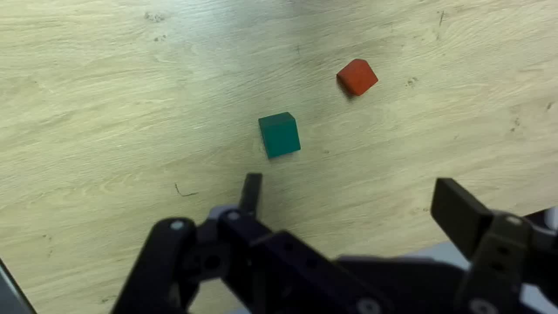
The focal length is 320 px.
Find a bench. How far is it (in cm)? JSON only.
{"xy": [130, 144], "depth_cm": 47.8}
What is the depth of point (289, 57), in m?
0.487
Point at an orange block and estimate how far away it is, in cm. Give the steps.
Location: (358, 79)
Edges: (345, 65), (366, 90)
Size in pixels = sqrt((366 - 345)^2 + (90 - 65)^2) = 33 px
True size ≈ 5.1 cm
Depth = focal length * true size / size in pixels = 320 * 5.1 / 33 = 49.5 cm
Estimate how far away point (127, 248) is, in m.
0.534
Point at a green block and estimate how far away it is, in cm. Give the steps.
Location: (282, 137)
Edges: (275, 114), (285, 154)
Size in pixels = sqrt((285 - 275)^2 + (154 - 114)^2) = 41 px
True size ≈ 6.5 cm
Depth = focal length * true size / size in pixels = 320 * 6.5 / 41 = 50.7 cm
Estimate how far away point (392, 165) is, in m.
0.595
